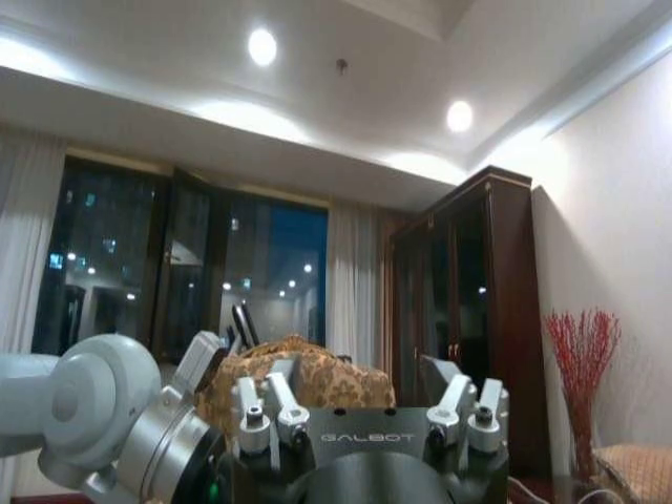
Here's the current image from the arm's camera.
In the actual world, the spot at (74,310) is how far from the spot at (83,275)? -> 0.231 m.
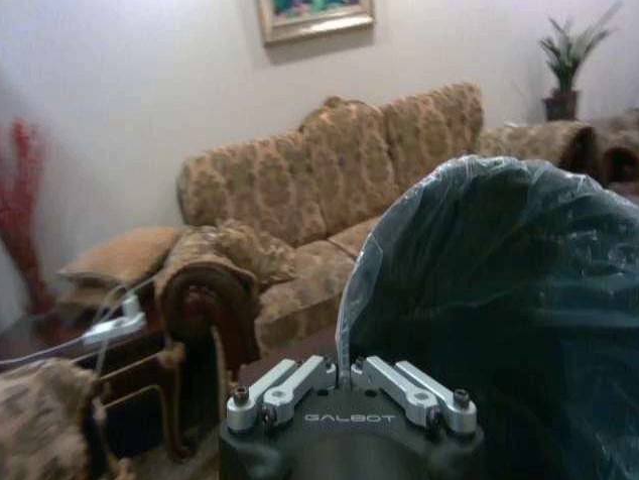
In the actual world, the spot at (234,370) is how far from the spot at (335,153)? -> 1.143 m.
